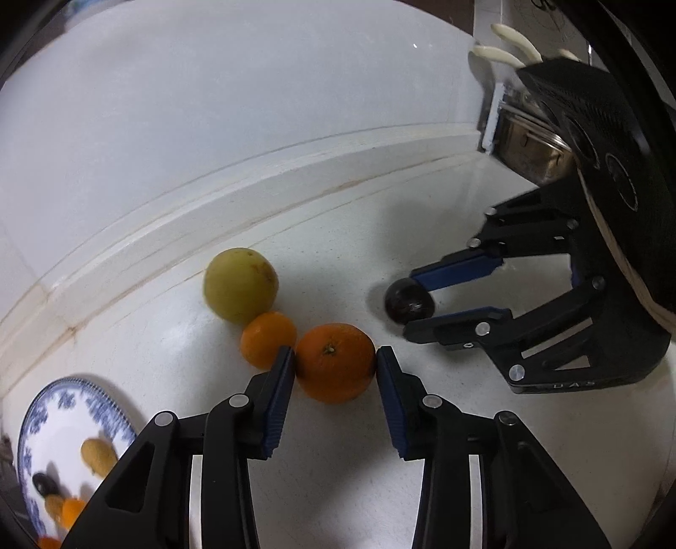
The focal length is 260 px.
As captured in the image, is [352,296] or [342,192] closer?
[352,296]

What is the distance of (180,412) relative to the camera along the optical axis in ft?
0.413

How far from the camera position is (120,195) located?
14.6cm

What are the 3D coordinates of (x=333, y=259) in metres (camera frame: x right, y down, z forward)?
(-0.001, -0.022, 0.211)

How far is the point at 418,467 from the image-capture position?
110 mm

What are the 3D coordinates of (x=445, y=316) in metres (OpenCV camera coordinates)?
(0.055, 0.015, 0.122)

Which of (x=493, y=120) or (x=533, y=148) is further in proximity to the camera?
(x=493, y=120)

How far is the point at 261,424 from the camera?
69mm

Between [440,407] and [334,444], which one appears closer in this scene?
[440,407]

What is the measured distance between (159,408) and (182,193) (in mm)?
171

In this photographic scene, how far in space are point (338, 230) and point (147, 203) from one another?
175mm

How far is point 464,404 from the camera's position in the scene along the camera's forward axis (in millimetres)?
132

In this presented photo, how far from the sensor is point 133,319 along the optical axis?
0.168 meters

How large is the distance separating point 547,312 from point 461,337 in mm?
45

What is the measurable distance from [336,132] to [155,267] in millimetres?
229

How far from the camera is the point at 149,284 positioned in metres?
0.193

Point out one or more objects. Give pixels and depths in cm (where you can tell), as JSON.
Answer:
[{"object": "blue-patterned plate", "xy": [47, 405]}, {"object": "smaller orange", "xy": [267, 338], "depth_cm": 13.4}, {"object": "white counter", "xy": [338, 465], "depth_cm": 11.3}, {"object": "yellow-green fruit", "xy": [240, 284], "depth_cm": 14.1}]

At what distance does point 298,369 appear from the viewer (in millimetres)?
115
